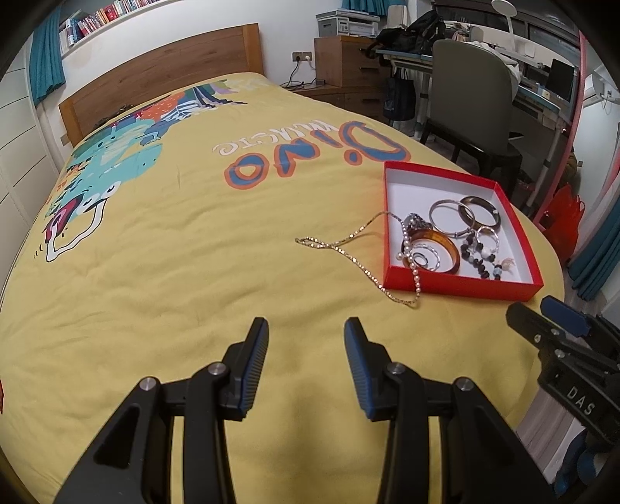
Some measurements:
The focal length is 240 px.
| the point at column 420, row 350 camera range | 0.180m |
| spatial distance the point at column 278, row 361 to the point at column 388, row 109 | 1.755m |
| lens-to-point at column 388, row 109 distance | 1.365m |
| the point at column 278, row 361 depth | 0.189m |
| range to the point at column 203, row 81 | 1.020m |
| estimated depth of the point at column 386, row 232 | 0.237m |
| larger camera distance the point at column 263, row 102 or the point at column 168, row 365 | the point at column 263, row 102 |
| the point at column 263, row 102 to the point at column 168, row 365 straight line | 0.955m |
